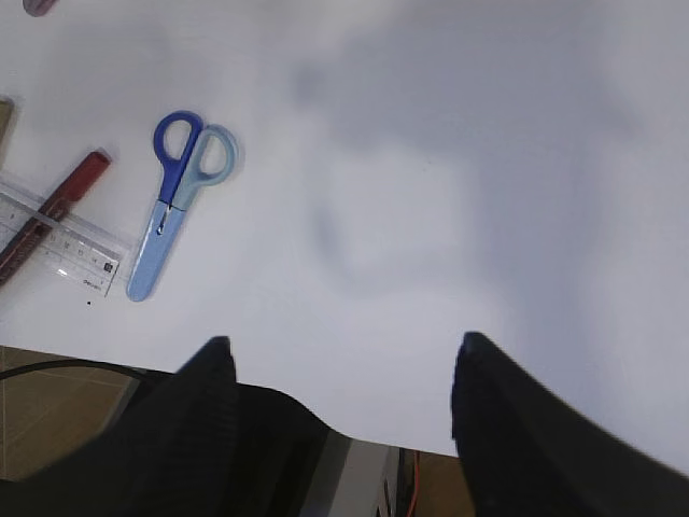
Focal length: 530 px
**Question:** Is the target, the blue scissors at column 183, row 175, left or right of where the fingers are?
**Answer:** Left.

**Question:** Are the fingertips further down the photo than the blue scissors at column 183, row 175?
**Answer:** Yes.

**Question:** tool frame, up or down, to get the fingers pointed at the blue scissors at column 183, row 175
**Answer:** Down.

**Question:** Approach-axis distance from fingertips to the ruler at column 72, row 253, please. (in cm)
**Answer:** ~20.9 cm.

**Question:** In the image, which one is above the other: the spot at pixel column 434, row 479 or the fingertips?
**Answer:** The fingertips.

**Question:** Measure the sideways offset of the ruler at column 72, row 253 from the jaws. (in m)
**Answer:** 0.167 m to the left.

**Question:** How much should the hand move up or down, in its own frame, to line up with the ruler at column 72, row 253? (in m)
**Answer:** 0.076 m down.

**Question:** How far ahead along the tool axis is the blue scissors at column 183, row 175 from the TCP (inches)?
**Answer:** ~8.2 in.

